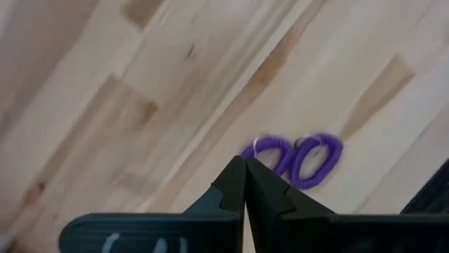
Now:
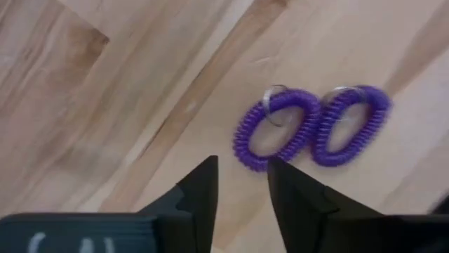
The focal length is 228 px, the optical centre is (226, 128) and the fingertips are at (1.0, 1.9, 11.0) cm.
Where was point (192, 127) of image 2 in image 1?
[207, 160]
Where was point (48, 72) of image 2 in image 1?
[119, 130]
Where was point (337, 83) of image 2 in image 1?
[304, 132]
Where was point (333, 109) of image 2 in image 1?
[302, 149]
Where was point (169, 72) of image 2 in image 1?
[195, 122]
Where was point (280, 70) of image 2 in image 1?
[265, 124]
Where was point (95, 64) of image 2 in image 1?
[148, 123]
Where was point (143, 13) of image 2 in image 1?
[180, 92]
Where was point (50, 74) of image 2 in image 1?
[121, 131]
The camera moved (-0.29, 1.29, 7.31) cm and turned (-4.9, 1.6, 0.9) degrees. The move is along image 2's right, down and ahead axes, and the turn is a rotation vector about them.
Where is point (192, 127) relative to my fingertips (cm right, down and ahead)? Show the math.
Same point in image 1: (207, 160)
Lens distortion: small
Without the rotation = (207, 160) rotated by (4.9, -1.6, -0.9) degrees = (201, 141)
Disparity in y = 141 − 127 = 14 px
Pixels from centre = 141 − 128 = 13 px
Depth = (focal length × move down − pixels from centre × move ahead) ÷ disparity = (228 × 1.29 − 13 × 7.31) ÷ 14 = (294.12 − 95.03) ÷ 14 = 199.09 ÷ 14 = 14.2 cm
Right of the camera = (x − centre x) × depth ÷ focal length = (192 − 226) × 14.2 ÷ 228 = -2.1 cm
Down from the camera = (y − centre y) × depth ÷ focal length = (127 − 128) × 14.2 ÷ 228 = -0.1 cm
Offset = (right, down, depth) − fingertips = (-2.1, -0.1, 14.2) − (1.0, 1.9, 11.0) = (-3.1, -2.0, 3.2) cm
Between the fingers? no
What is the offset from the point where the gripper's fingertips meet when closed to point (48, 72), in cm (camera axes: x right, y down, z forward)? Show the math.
Same point in image 1: (119, 130)
Lens distortion: small
Without the rotation = (119, 130) rotated by (4.9, -1.6, -0.9) degrees = (111, 112)
Disparity in x = 111 − 48 = 63 px
Pixels from centre = 111 − 226 = -115 px
Depth = (focal length × move right − pixels from centre × move ahead) ÷ disparity = (228 × (-0.29) − (-115) × 7.31) ÷ 63 = (-66.12 − (-840.65)) ÷ 63 = 774.53 ÷ 63 = 12.3 cm
Right of the camera ≈ -9.8 cm
Down from the camera ≈ -3.1 cm
Offset = (right, down, depth) − fingertips = (-9.8, -3.1, 12.3) − (1.0, 1.9, 11.0) = (-10.8, -5.0, 1.3) cm
Between the fingers? no
